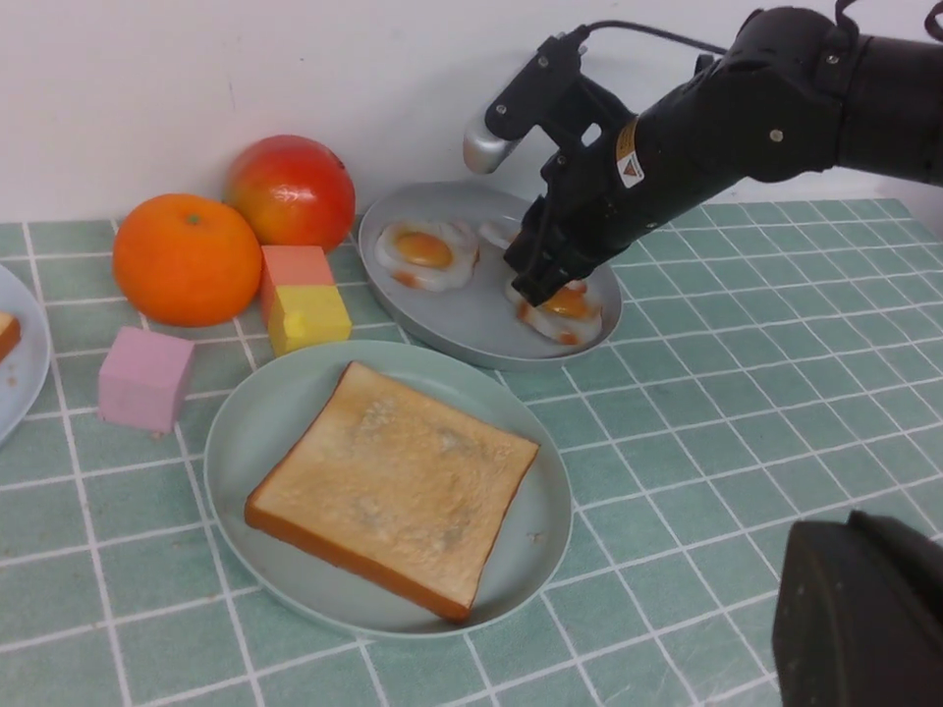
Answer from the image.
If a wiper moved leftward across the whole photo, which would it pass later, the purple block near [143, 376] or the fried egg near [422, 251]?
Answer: the purple block
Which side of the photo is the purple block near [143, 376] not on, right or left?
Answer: right
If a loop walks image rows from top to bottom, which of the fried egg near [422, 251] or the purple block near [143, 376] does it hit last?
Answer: the purple block
